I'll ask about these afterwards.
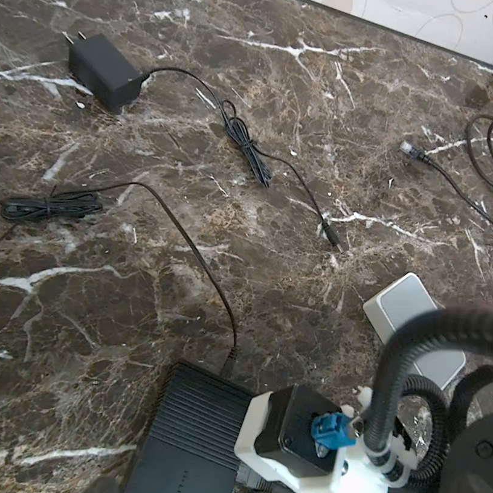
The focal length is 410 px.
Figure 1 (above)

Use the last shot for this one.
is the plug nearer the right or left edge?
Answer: left
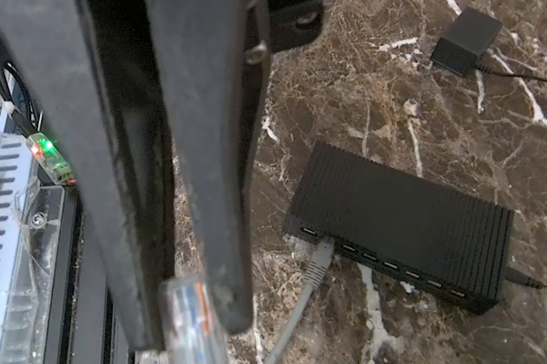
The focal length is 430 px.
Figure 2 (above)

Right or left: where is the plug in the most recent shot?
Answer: right
